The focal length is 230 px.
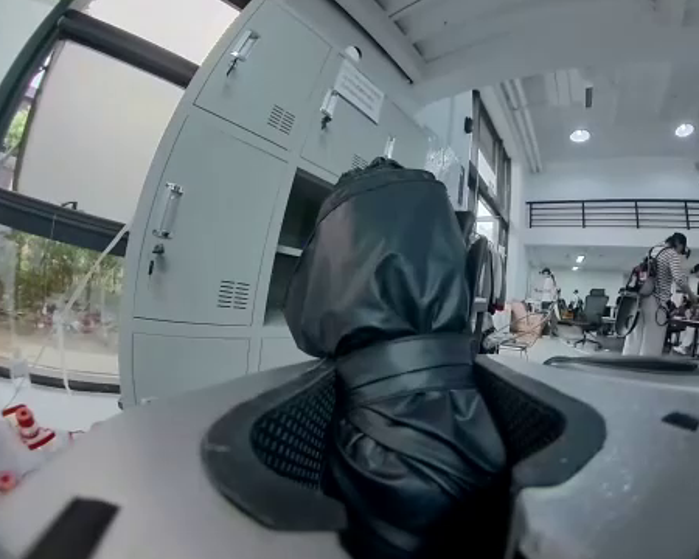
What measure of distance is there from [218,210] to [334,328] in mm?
506

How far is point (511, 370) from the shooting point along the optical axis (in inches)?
3.33

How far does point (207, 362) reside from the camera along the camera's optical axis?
0.517 metres

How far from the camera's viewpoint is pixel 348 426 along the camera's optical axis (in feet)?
0.329

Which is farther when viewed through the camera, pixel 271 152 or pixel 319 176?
pixel 319 176

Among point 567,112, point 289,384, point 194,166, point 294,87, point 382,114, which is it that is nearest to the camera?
point 289,384

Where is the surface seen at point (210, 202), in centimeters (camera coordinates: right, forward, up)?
(-30.8, 47.6, 15.6)

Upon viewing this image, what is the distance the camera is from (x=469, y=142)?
7.415 feet

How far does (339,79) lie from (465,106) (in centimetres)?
251.4

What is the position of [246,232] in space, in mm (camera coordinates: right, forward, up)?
(-244, 539, 105)

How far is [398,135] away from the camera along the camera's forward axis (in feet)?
2.692

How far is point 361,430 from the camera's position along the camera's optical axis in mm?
95

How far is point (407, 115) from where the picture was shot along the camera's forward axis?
839mm

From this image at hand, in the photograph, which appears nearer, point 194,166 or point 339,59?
point 194,166

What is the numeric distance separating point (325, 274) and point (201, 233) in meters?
0.485

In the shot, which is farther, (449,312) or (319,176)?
(319,176)

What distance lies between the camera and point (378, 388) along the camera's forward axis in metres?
0.094

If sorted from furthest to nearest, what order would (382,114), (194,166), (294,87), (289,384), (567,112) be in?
(567,112)
(382,114)
(294,87)
(194,166)
(289,384)

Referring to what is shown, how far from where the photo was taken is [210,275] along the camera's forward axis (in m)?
0.503

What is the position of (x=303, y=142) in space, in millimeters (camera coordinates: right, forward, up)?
(-139, 586, 371)

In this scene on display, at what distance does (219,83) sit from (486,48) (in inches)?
67.72

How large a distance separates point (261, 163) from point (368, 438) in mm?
600

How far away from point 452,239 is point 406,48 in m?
2.038
